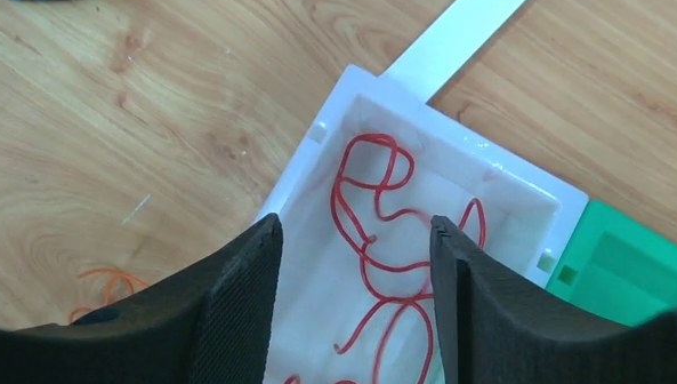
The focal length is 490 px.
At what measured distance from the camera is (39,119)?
30.2cm

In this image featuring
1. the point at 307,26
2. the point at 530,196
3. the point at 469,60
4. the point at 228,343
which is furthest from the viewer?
the point at 307,26

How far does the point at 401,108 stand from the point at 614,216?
102 millimetres

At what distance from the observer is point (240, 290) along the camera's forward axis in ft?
0.34

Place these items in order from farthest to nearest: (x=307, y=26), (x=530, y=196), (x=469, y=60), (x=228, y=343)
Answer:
(x=307, y=26), (x=469, y=60), (x=530, y=196), (x=228, y=343)

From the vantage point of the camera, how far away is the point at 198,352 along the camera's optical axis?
0.262 ft

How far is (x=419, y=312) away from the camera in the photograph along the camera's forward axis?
277 millimetres

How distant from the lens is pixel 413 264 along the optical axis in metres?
0.28

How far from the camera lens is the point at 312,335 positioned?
0.28m

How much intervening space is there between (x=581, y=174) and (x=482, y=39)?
0.326 feet

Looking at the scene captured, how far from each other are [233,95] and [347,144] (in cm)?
7.7

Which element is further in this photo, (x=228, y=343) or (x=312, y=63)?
(x=312, y=63)

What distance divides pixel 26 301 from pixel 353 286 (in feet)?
0.61

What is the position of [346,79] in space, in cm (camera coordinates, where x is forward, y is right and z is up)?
(21.3, 0.4, 4.9)

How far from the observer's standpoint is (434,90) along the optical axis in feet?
0.89

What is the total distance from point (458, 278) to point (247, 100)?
226 millimetres

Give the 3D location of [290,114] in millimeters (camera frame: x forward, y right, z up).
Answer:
(294, -28, 46)

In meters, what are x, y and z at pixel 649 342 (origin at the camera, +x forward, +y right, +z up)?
(0.036, 0.023, -0.011)

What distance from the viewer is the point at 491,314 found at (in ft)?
0.25

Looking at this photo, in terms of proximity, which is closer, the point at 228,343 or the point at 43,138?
the point at 228,343

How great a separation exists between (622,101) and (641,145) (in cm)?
2.9

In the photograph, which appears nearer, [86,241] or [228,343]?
[228,343]

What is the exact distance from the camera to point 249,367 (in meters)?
0.11
